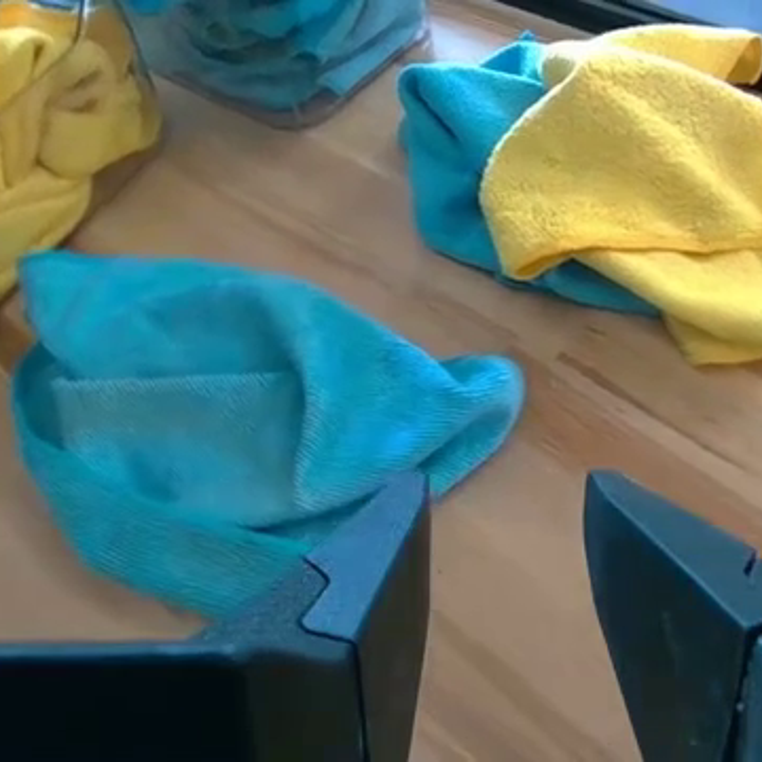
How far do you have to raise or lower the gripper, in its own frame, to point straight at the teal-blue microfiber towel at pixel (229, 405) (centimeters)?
6.2 cm down
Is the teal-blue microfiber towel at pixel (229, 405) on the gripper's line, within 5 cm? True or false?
False
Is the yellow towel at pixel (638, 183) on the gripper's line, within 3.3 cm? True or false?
False
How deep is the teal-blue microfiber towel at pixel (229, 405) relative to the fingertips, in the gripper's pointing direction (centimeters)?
About 18.8 cm
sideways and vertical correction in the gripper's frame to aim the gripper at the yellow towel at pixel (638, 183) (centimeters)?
7.5 cm right; 3.0 cm up
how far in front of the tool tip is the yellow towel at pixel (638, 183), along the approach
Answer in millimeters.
About 232 mm
